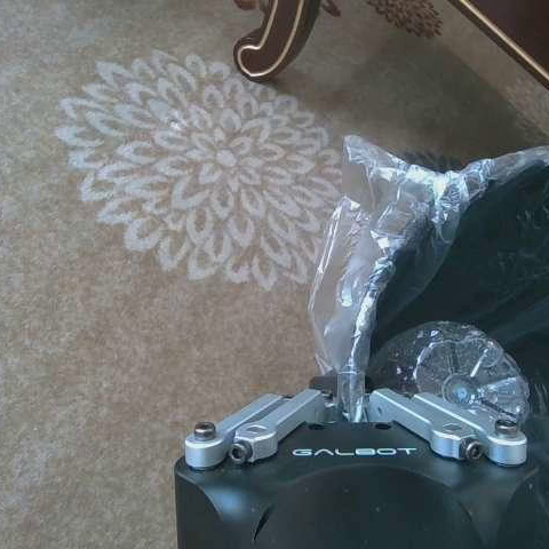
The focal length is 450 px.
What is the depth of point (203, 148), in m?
0.688
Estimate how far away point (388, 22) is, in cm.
113.5
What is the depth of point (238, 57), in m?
0.788
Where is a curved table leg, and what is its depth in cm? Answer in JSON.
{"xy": [272, 46], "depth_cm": 74.7}
